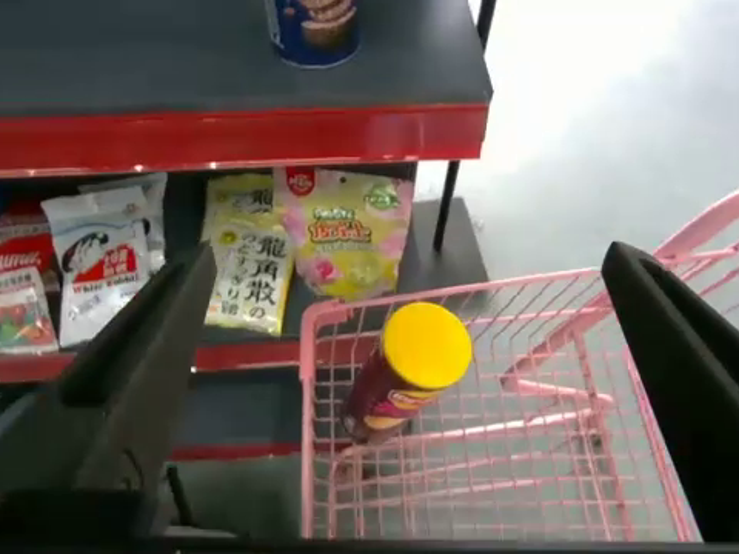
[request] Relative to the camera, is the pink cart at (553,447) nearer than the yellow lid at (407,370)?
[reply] No.
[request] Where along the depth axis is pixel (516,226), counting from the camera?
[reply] 147.2 cm.
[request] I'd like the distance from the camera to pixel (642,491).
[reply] 106.9 cm.
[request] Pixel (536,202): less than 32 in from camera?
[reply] No.
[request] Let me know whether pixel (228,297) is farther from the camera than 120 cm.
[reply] No.
